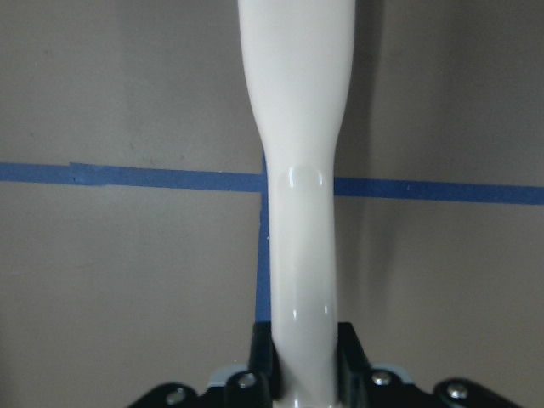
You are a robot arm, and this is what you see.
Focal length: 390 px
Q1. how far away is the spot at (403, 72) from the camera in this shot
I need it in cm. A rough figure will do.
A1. 19 cm.

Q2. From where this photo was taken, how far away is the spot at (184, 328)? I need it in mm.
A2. 233 mm.

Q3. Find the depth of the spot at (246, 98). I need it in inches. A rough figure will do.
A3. 7 in.

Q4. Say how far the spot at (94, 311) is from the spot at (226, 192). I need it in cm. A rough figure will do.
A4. 11 cm.

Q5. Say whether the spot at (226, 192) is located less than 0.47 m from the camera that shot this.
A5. Yes.

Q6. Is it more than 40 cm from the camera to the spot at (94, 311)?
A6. No.

